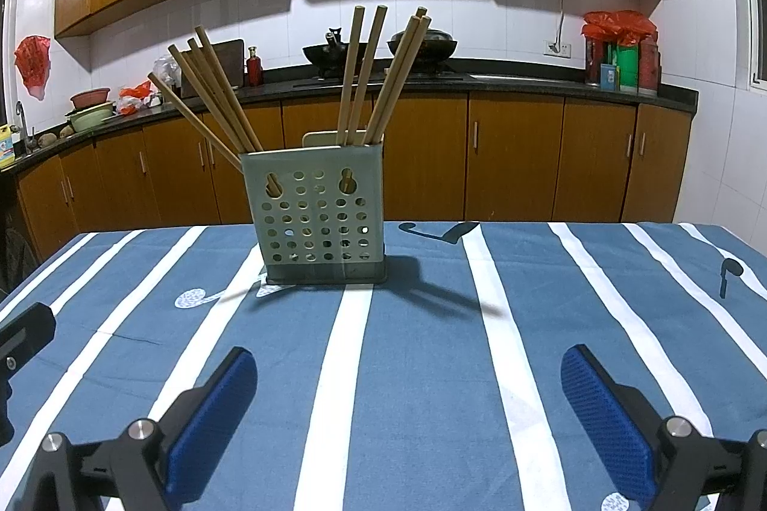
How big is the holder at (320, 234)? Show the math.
Actual span ≈ 15.6 cm
Edges: (310, 133), (315, 283)
Apparent span = √((315 − 310)² + (283 − 133)²) = 150 px
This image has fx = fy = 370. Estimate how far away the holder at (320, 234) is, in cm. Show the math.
Distance = focal length × actual span ÷ apparent span = 370 × 15.6 ÷ 150 = 38.5 cm
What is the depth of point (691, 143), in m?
1.422
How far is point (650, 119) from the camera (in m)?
1.394
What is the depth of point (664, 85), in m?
1.534
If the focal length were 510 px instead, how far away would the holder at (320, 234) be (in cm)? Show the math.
Distance = focal length × actual span ÷ apparent span = 510 × 15.6 ÷ 150 = 53.0 cm
